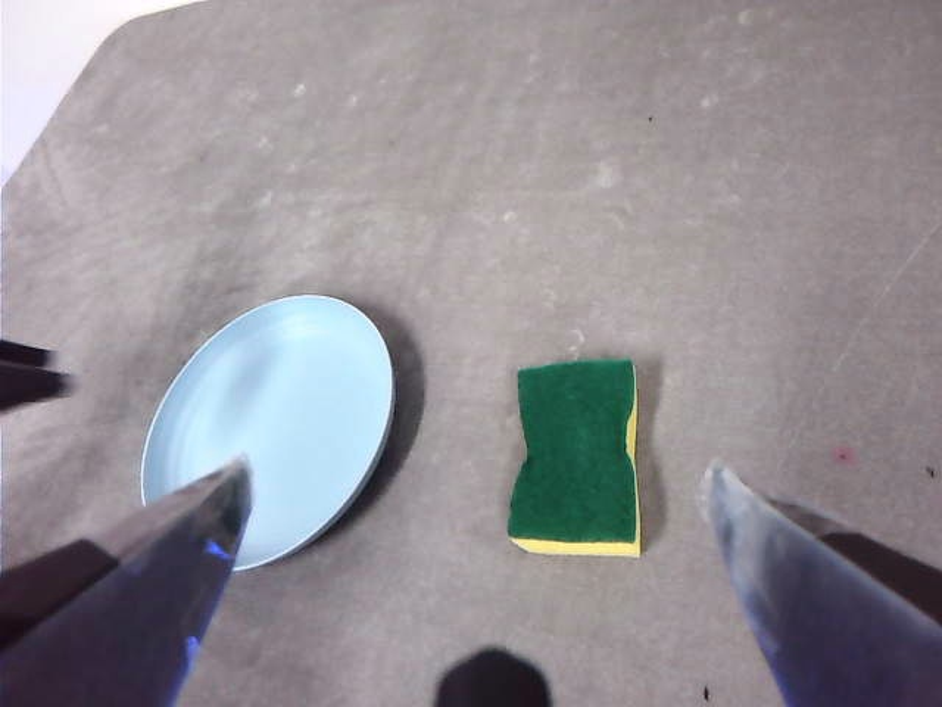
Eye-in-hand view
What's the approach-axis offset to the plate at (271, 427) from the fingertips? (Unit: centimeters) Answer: 30.0 centimeters
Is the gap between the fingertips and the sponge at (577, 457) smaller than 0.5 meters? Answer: Yes
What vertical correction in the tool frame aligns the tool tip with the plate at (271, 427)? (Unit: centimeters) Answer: 14.6 centimeters down
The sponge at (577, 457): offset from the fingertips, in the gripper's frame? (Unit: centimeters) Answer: 5.0 centimeters right, 10.4 centimeters down, 18.8 centimeters forward
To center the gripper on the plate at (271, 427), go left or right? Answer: Left
